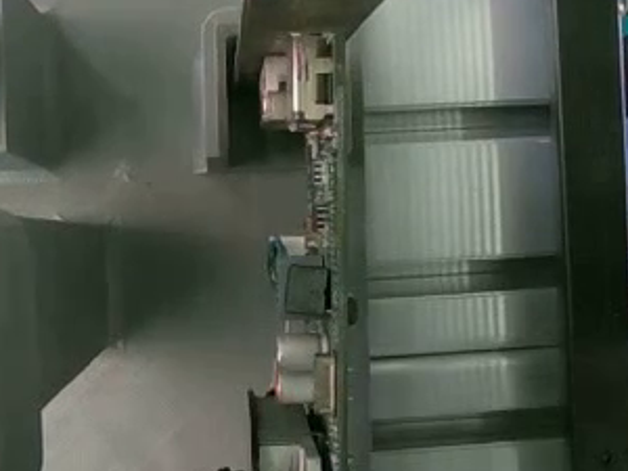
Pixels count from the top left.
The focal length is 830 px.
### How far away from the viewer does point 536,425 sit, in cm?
22.1 cm

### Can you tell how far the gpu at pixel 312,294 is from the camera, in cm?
14.4 cm

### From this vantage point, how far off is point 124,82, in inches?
8.1 in

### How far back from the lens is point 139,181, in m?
0.207 m

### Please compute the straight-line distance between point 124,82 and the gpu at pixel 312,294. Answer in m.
0.092 m

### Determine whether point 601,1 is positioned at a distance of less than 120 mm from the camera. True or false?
false

